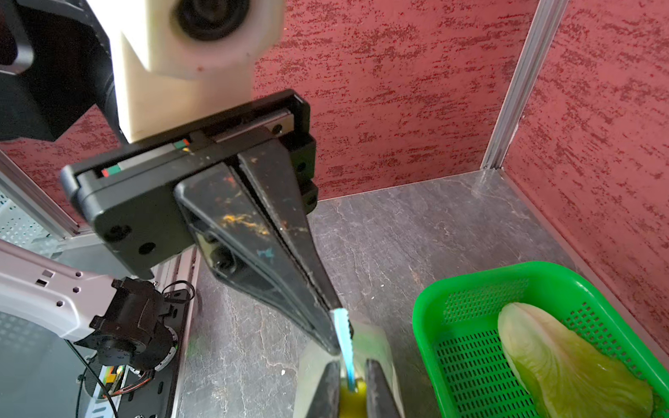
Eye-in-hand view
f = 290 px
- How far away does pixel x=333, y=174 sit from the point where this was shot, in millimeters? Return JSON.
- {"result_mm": 695}
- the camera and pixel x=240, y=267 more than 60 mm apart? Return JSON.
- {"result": true}
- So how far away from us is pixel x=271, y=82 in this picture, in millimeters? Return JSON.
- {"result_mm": 530}
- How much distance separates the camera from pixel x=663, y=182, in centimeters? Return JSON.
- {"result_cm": 39.1}
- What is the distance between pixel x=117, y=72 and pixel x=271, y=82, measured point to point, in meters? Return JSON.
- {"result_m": 0.476}
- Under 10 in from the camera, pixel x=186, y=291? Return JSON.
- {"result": false}
